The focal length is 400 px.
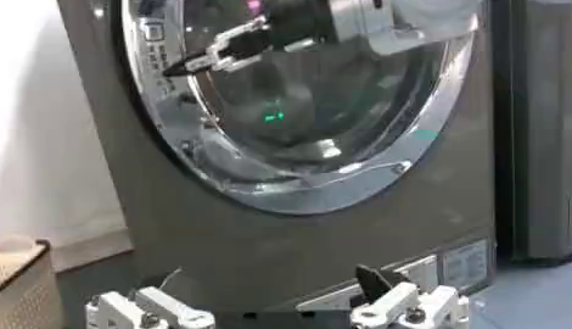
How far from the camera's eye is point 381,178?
66.0 centimetres

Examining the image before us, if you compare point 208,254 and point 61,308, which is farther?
point 61,308

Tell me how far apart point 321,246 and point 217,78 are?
32.2 cm

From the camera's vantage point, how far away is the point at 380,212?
71.3cm

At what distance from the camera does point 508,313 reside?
2.424 ft

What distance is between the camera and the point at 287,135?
0.642 metres

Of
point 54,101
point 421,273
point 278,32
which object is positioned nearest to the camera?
point 278,32

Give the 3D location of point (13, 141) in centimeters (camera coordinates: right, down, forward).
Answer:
(-85.9, -7.2, 120.4)

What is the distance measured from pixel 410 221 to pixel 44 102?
1146 millimetres

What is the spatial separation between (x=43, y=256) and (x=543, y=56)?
109.9 cm

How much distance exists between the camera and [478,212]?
79.9 cm

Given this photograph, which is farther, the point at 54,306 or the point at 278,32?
the point at 54,306

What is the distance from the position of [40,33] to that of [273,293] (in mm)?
1101

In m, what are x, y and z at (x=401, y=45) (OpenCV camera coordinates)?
(0.119, -0.123, 0.434)

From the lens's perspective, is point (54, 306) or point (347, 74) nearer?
point (347, 74)

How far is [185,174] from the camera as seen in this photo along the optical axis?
0.564 m

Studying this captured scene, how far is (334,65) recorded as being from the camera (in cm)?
65.2

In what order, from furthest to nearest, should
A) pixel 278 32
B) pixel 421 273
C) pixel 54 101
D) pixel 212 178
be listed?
pixel 54 101 → pixel 421 273 → pixel 212 178 → pixel 278 32

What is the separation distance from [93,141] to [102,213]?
0.252 meters

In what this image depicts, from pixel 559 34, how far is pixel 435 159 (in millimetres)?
310

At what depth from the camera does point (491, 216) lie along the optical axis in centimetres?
81.3

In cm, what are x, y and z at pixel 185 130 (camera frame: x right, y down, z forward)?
(-13.4, -4.4, 52.7)

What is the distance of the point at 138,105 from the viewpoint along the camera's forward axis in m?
0.519
